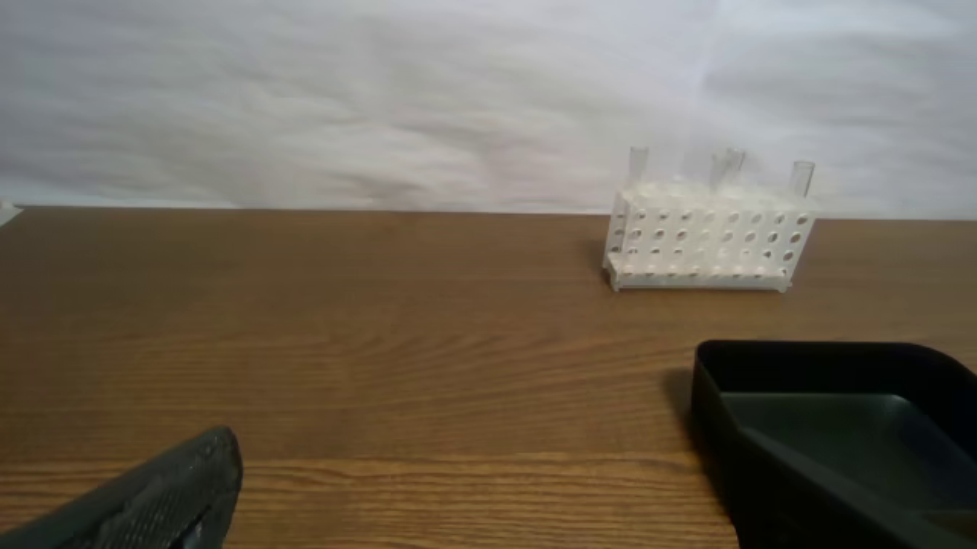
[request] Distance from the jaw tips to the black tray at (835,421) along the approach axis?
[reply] About 19.7 centimetres along the axis.
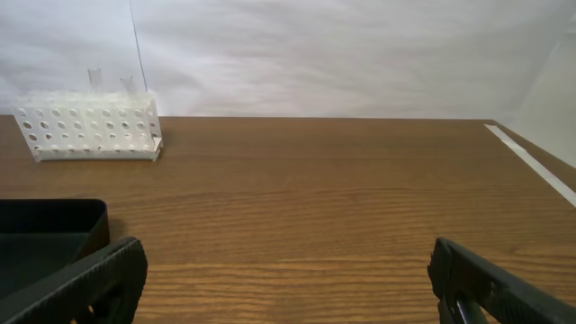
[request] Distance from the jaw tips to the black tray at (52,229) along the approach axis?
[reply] About 14.3 centimetres along the axis.
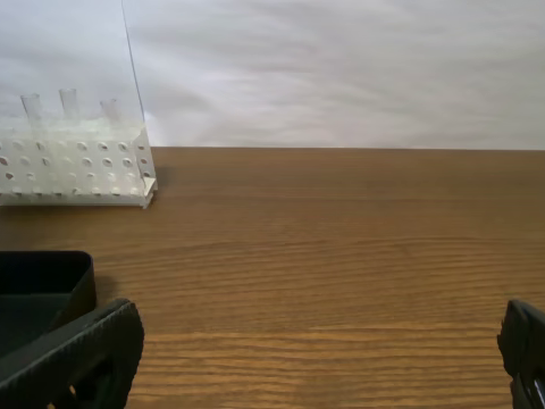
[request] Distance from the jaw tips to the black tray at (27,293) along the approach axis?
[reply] About 14.2 centimetres along the axis.
